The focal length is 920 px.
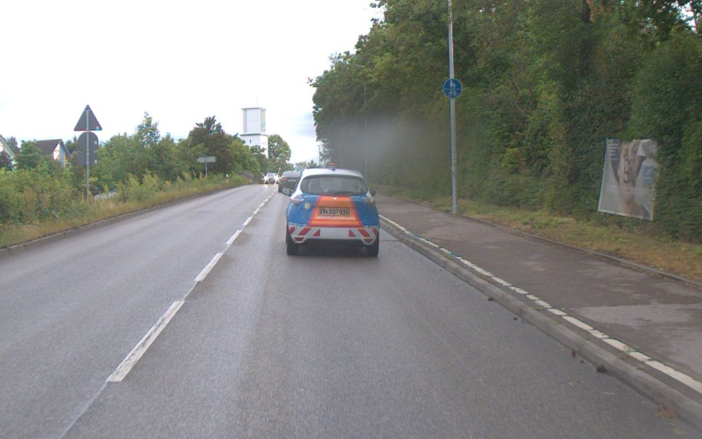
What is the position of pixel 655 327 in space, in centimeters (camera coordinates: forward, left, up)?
(864, -281, -95)

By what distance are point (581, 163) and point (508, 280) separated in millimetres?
9940

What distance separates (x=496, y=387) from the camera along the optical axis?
6.76 m

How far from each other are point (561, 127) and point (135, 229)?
10868 millimetres

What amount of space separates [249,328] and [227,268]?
18.2ft

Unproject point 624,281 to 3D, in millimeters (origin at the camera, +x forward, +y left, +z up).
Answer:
(12091, -3544, -756)

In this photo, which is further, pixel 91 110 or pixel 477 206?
pixel 477 206

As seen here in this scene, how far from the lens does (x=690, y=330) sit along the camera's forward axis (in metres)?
8.55

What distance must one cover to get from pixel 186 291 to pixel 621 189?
10803 millimetres

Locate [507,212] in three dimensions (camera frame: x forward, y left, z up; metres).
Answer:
(26.51, -4.50, 0.20)

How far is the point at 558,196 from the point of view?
23336mm

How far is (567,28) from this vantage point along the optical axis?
2225cm

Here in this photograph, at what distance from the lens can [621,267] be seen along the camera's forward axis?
1343 centimetres

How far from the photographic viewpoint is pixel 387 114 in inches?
2317

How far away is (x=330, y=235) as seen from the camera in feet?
52.0

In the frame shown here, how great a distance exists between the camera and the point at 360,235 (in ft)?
52.2

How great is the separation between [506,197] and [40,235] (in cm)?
1584

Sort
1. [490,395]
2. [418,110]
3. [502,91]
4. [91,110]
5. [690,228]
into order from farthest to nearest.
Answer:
[418,110], [502,91], [91,110], [690,228], [490,395]

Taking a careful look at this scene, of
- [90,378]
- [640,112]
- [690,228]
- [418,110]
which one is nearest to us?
[90,378]

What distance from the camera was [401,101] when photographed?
166 feet

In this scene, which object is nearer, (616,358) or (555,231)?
(616,358)

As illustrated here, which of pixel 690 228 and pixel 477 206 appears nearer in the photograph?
pixel 690 228

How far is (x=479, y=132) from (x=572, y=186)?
451 inches
